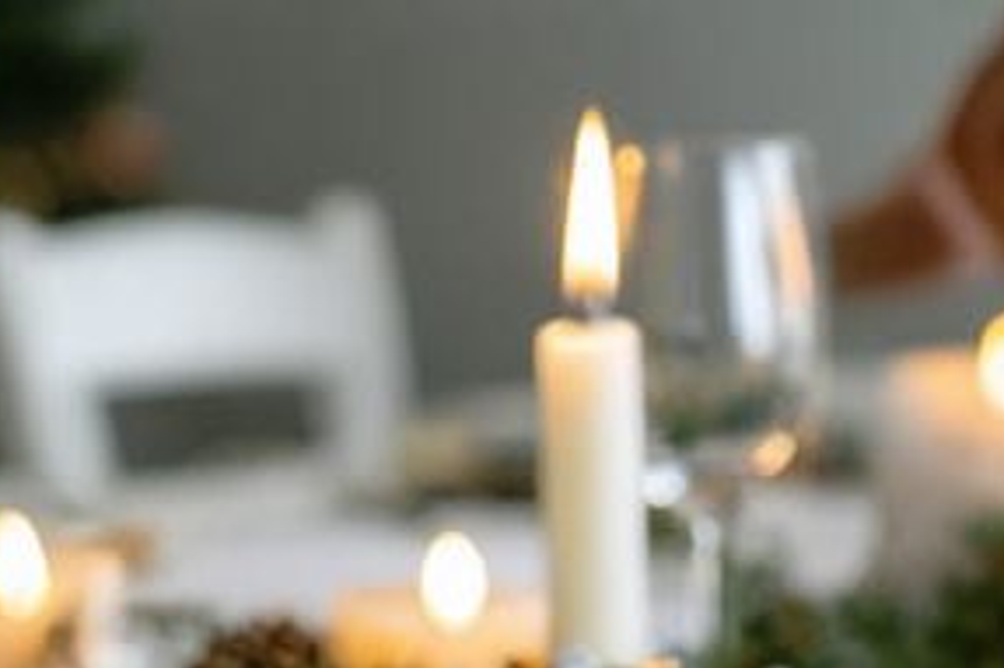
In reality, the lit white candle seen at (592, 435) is 2.2 centimeters wide.
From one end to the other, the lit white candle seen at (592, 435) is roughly 12.6 centimeters.
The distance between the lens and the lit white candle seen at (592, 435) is 104.5 centimeters.
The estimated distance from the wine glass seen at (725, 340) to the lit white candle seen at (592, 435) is 23.2 centimeters.
